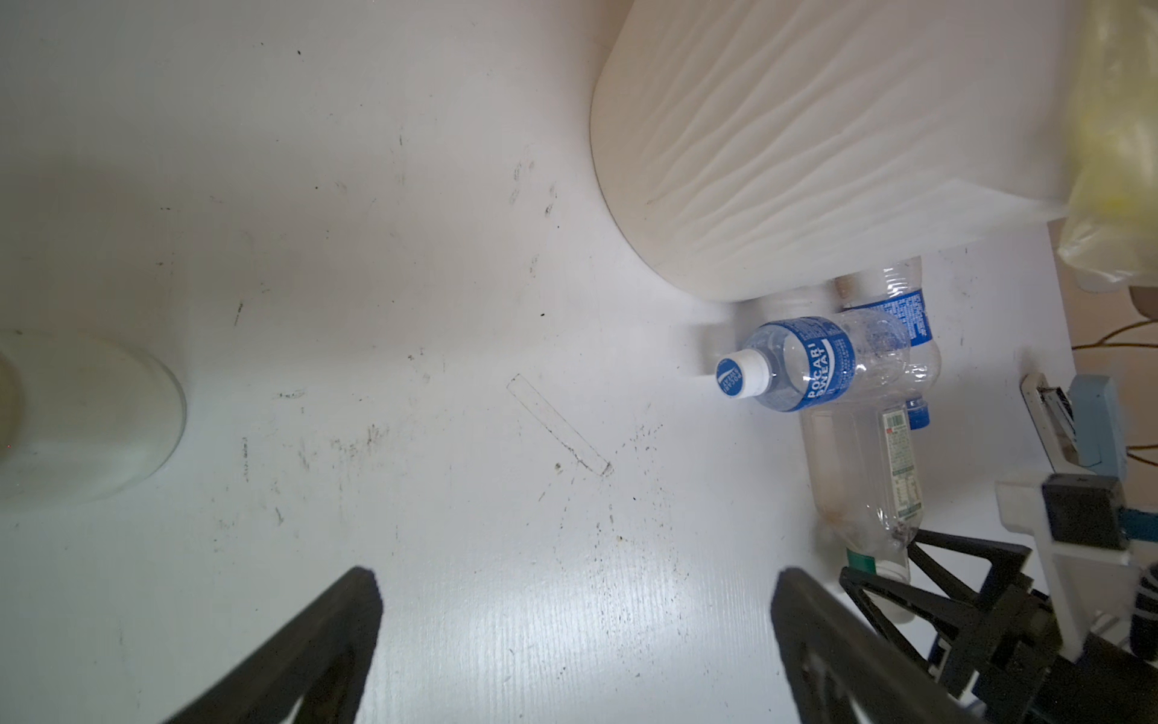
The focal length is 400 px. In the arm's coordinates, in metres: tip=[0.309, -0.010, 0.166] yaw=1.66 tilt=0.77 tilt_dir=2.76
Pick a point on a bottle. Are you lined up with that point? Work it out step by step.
Bottle: at (806, 360)
Spot straight below the gripper: (471, 506)
Gap right in the picture ~ 0.203 m
Gap up in the picture ~ 0.082 m
Picture right, in the arm's axes = (cos(yaw), sin(yaw)) = (cos(1.66), sin(1.66)) = (-0.089, 0.996)
Picture up, in the arm's axes = (-sin(yaw), cos(yaw)) = (-0.996, -0.089)
Move = gap right * picture right + gap up * picture up = 0.203 * (-0.089, 0.996) + 0.082 * (-0.996, -0.089) = (-0.100, 0.195) m
Goal = tip + move = (0.309, -0.010) + (-0.100, 0.195) = (0.209, 0.185) m
Distance to move = sqrt((-0.100)**2 + 0.195**2) = 0.219 m
Lined up (within 0.02 m)? 0.219 >= 0.02, so no
